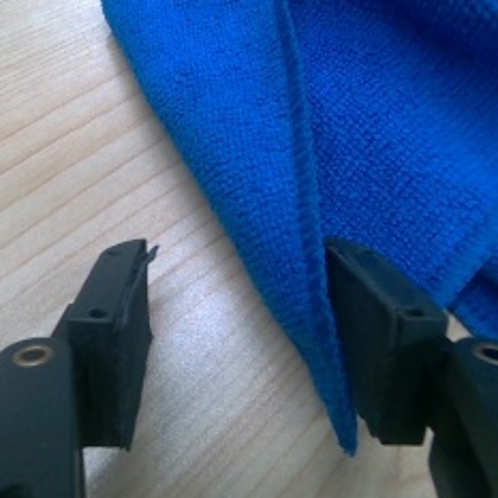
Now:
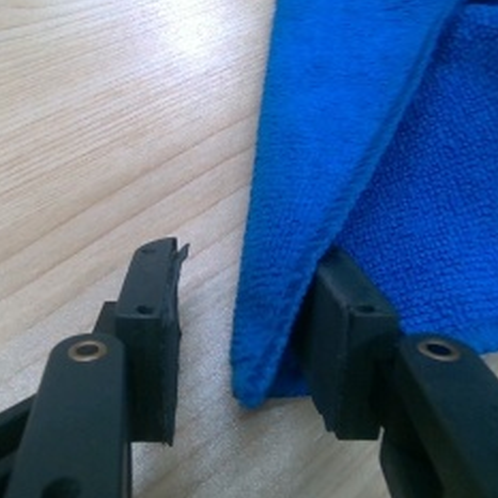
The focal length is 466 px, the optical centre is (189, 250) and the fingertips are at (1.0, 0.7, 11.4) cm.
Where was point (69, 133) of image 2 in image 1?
out of view
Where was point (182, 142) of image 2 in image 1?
[23, 118]
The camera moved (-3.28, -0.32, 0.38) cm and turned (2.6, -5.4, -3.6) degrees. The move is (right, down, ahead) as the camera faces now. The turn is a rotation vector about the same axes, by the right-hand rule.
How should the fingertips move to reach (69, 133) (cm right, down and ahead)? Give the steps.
Match in image 1: out of view, so can't triangulate
Depth ≈ 14.6 cm
Right of the camera = (x − centre x) × depth ÷ focal length = (69 − 189) × 14.6 ÷ 466 = -3.8 cm
Down from the camera = (y − centre y) × depth ÷ focal length = (133 − 250) × 14.6 ÷ 466 = -3.7 cm
Offset = (right, down, depth) − fingertips = (-3.8, -3.7, 14.6) − (1.0, 0.7, 11.4) = (-4.8, -4.4, 3.2) cm
Between the fingers? no
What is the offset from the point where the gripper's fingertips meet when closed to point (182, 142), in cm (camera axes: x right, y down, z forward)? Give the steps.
Match in image 1: (23, 118)
Lens distortion: small
Corrected for the turn = (23, 118) rotated by (-2.6, 5.4, 3.6) degrees = (80, 135)
Disparity in x = 80 − 182 = -102 px
Pixels from centre = 80 − 189 = -109 px
Depth = (focal length × move right − pixels from centre × move ahead) ÷ disparity = (466 × (-3.28) − (-109) × 0.38) ÷ (-102) = (-1528.48 − (-41.42)) ÷ (-102) = -1487.06 ÷ (-102) = 14.6 cm
Right of the camera = (x − centre x) × depth ÷ focal length = (182 − 189) × 14.6 ÷ 466 = -0.2 cm
Down from the camera = (y − centre y) × depth ÷ focal length = (142 − 250) × 14.6 ÷ 466 = -3.4 cm
Offset = (right, down, depth) − fingertips = (-0.2, -3.4, 14.6) − (1.0, 0.7, 11.4) = (-1.2, -4.1, 3.2) cm
Between the fingers? no
